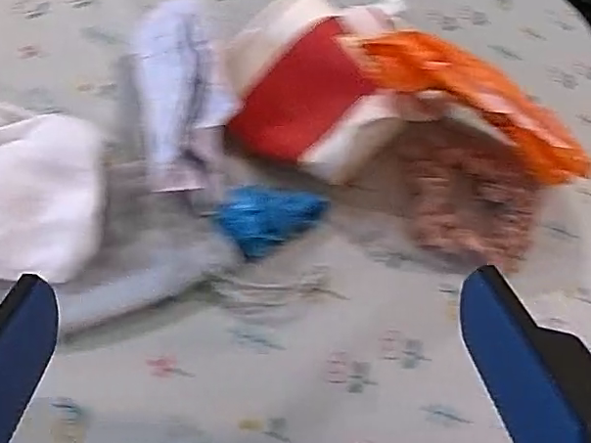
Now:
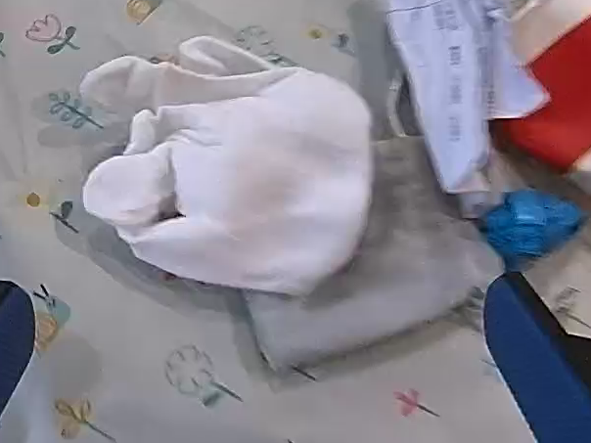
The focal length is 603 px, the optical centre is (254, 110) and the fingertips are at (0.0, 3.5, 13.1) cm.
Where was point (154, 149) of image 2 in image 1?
out of view
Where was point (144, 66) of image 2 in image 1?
out of view
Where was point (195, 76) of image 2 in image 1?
out of view
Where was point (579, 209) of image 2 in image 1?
[319, 196]
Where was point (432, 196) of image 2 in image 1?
[171, 200]
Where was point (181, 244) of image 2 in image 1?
out of view
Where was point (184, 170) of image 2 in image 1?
out of view
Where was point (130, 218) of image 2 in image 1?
out of view
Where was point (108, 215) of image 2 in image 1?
out of view
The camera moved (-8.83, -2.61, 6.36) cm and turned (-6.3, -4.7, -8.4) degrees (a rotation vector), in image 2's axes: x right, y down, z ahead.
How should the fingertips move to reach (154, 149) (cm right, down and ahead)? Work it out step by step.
In image 1: out of view, so can't triangulate
Depth by eye ≈ 20.0 cm
Right of the camera = (x - centre x) * depth / focal length = (154 - 254) * 20.0 / 603 = -3.3 cm
Down from the camera = (y - centre y) * depth / focal length = (149 - 110) * 20.0 / 603 = 1.3 cm
Offset = (right, down, depth) - fingertips = (-3.3, 1.3, 20.0) - (0.0, 3.5, 13.1) = (-3.3, -2.2, 6.9) cm
Is that point where the fingertips would close? no
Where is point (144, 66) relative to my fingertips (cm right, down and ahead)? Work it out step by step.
In image 1: out of view, so can't triangulate
Depth by eye ≈ 20.7 cm
Right of the camera = (x - centre x) * depth / focal length = (144 - 254) * 20.7 / 603 = -3.8 cm
Down from the camera = (y - centre y) * depth / focal length = (66 - 110) * 20.7 / 603 = -1.5 cm
Offset = (right, down, depth) - fingertips = (-3.8, -1.5, 20.7) - (0.0, 3.5, 13.1) = (-3.8, -5.0, 7.6) cm
Is that point where the fingertips would close? no
